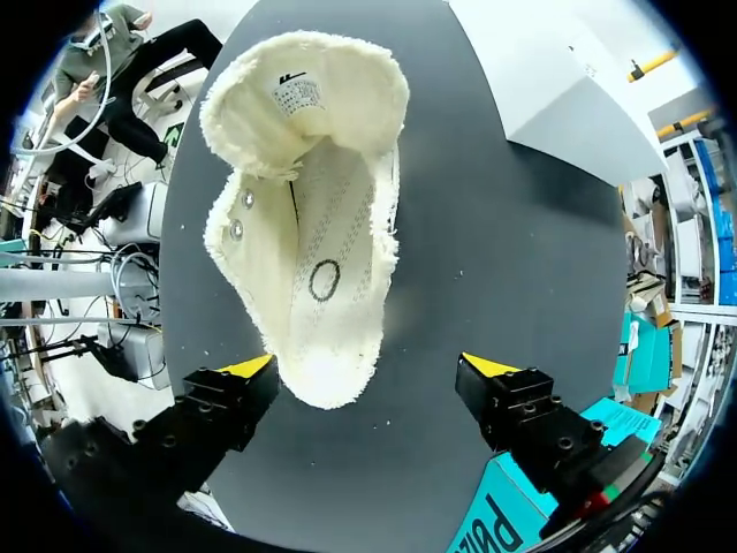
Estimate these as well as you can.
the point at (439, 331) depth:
20.9 cm
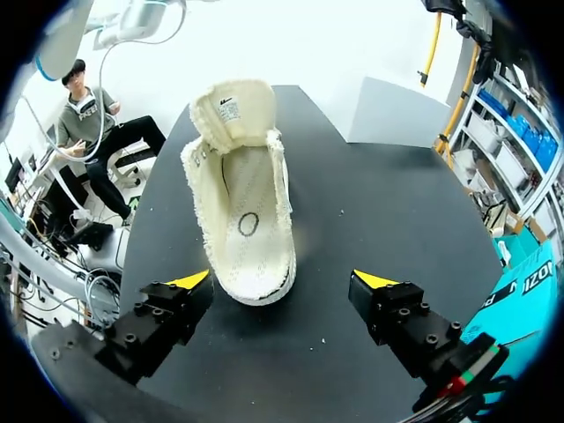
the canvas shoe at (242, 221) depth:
20.8 cm
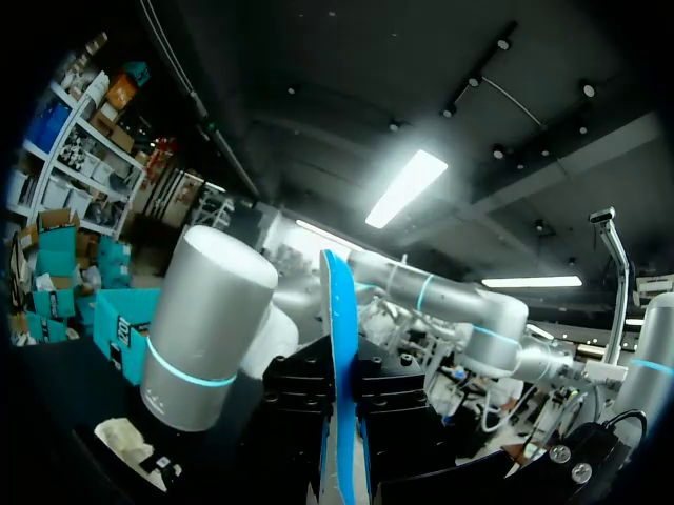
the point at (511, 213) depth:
234.4 cm
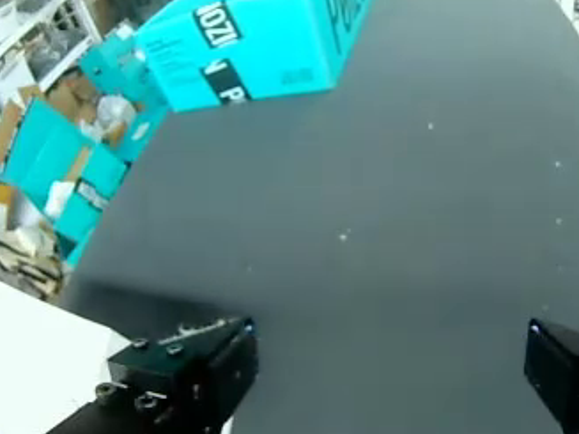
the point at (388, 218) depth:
33.2 cm
